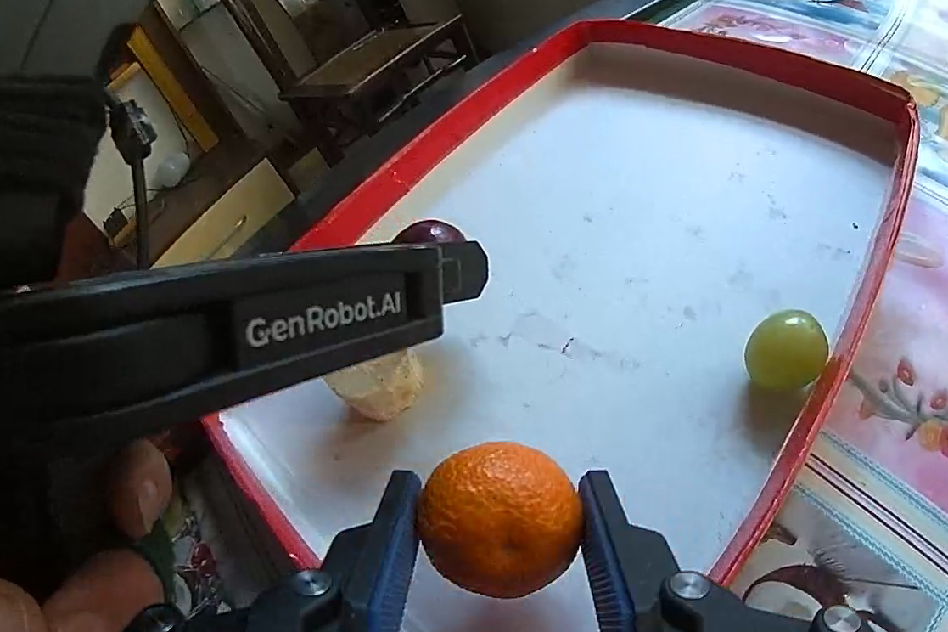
Would the red-rimmed white tray seen at (655,189) have to move leftward in the picture to reach its centre?
yes
Which of the two gets the larger horizontal pixel coordinate, the orange seen at (500,510) or the grape seen at (788,346)?
the grape
Using top-left origin pixel coordinates, which of the orange seen at (500,510) or the grape seen at (788,346) has the maximum vertical coordinate?
the orange
Dragging a cursor across the photo from the right edge to the left edge, which would it pass first, the orange seen at (500,510) or the grape seen at (788,346)?
the grape
Does the left side of the frame lie nearer to the red-rimmed white tray seen at (655,189) than the right side does?
no
